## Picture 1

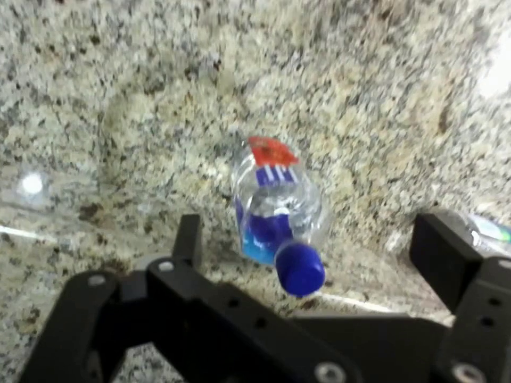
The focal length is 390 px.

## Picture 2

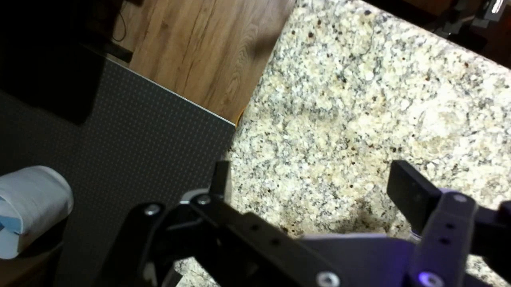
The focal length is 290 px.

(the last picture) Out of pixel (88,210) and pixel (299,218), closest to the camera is pixel (299,218).
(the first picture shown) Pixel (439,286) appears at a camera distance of 6 in.
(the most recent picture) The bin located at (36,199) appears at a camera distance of 57 in.
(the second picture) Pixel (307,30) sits 14 in from the camera.
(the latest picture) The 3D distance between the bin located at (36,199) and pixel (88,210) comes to 11 in.
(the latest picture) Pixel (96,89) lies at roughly 57 in from the camera.
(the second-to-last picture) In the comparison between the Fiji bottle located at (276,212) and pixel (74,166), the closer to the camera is the Fiji bottle located at (276,212).
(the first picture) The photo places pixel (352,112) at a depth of 15 in.
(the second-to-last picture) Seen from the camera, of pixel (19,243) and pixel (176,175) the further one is pixel (176,175).
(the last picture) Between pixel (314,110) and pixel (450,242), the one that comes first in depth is pixel (450,242).
